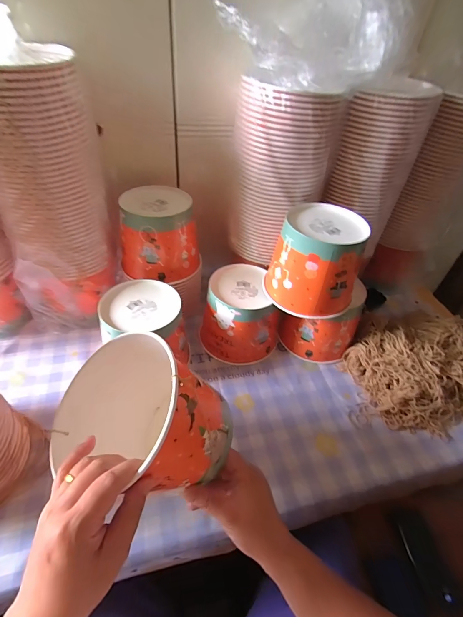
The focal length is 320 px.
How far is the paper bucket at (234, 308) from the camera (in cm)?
63.2
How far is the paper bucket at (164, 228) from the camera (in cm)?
62.3
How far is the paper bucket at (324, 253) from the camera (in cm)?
53.8
